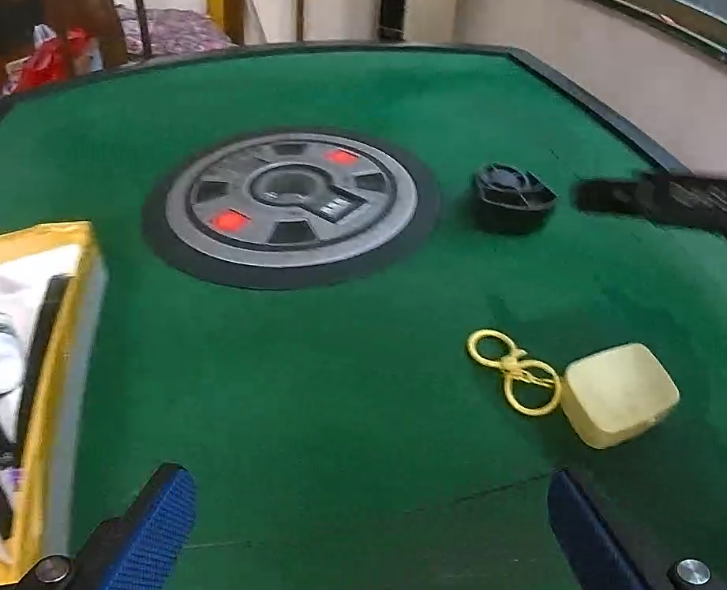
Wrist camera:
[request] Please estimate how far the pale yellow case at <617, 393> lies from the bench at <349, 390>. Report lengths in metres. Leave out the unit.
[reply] 0.138
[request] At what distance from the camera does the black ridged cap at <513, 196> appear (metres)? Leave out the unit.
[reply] 0.336
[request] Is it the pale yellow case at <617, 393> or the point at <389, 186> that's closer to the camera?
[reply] pale yellow case at <617, 393>
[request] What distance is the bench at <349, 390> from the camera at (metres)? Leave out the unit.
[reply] 0.239
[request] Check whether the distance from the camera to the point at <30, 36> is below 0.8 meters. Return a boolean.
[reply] false
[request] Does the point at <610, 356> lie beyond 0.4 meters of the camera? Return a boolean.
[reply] false
